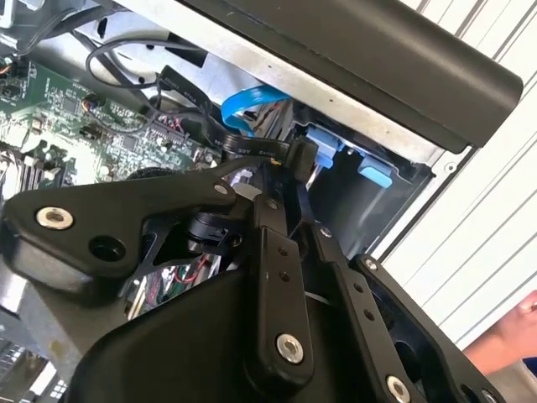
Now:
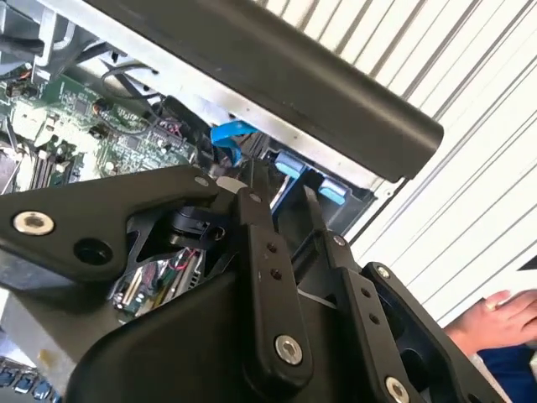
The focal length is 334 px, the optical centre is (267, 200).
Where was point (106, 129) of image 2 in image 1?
[99, 129]
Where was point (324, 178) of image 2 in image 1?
[362, 157]
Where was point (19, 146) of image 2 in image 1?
[3, 154]
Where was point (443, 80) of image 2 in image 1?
hidden
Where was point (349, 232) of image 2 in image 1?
[396, 226]
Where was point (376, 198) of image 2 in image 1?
[433, 176]
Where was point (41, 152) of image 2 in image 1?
[27, 158]
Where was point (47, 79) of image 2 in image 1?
[15, 48]
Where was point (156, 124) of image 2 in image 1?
[154, 119]
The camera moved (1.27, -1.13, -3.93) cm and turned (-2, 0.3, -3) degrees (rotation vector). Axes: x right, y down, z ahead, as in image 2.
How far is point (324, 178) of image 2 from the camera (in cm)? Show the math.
In image 1: (362, 157)
Lens distortion: small
Without the rotation = (362, 157) rotated by (2, -0.3, 3) degrees = (363, 150)
Parallax in x = 363 - 324 = 39 px
Pixels from centre = 363 - 267 = 96 px
Depth = (focal length * move right - pixels from centre * move ahead) / parallax = (334 * 1.27 - 96 * (-3.93)) / 39 = (424.18 - (-377.28)) / 39 = 801.46 / 39 = 20.6 cm
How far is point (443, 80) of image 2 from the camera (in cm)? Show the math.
In image 1: hidden, so can't triangulate
Depth: about 31.0 cm
